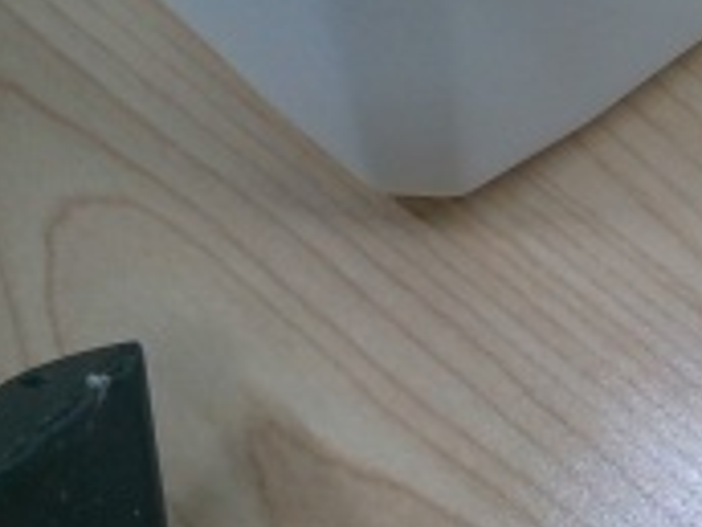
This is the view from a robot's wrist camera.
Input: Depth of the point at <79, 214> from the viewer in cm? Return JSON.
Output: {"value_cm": 12.6}
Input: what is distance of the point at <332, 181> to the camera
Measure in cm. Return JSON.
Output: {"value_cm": 12.2}
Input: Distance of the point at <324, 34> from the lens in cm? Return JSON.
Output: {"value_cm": 7.8}
